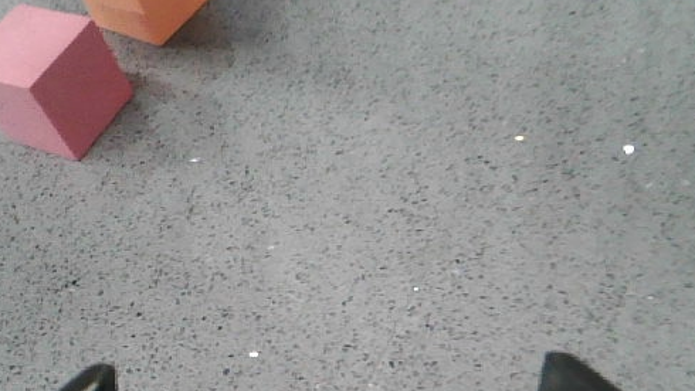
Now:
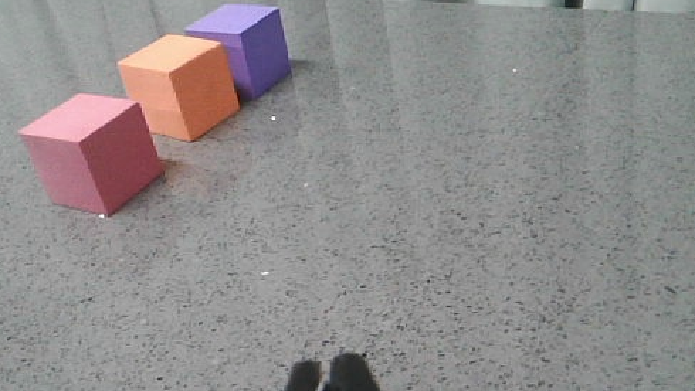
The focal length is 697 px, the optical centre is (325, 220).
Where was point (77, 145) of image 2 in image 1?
[27, 91]
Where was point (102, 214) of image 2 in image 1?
[70, 159]
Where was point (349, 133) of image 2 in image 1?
[349, 35]
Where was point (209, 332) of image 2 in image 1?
[214, 330]
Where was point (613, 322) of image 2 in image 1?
[670, 321]
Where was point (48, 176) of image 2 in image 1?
out of view
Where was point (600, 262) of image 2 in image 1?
[653, 236]
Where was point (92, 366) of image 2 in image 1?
hidden
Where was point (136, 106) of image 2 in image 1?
[91, 26]
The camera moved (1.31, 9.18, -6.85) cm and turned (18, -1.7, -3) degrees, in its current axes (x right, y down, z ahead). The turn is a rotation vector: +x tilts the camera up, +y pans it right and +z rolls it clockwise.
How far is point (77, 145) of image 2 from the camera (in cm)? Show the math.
Same point in image 1: (27, 91)
Lens distortion: small
Corrected for the turn = (27, 91) rotated by (-18, 1.7, 3) degrees = (56, 297)
Shift in y = 297 − 145 = 152 px
Pixels from centre = 297 − 220 = 77 px
Depth = (focal length × move down − pixels from centre × move ahead) ÷ shift = (697 × 9.18 − 77 × (-6.85)) ÷ 152 = (6398.46 − (-527.45)) ÷ 152 = 6925.91 ÷ 152 = 45.6 cm
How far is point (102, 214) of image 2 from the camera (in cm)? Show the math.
Same point in image 1: (70, 159)
Lens distortion: small
Corrected for the turn = (70, 159) rotated by (-18, 1.7, 3) degrees = (86, 367)
Shift in y = 367 − 214 = 153 px
Pixels from centre = 367 − 220 = 147 px
Depth = (focal length × move down − pixels from centre × move ahead) ÷ shift = (697 × 9.18 − 147 × (-6.85)) ÷ 153 = (6398.46 − (-1006.95)) ÷ 153 = 7405.41 ÷ 153 = 48.4 cm
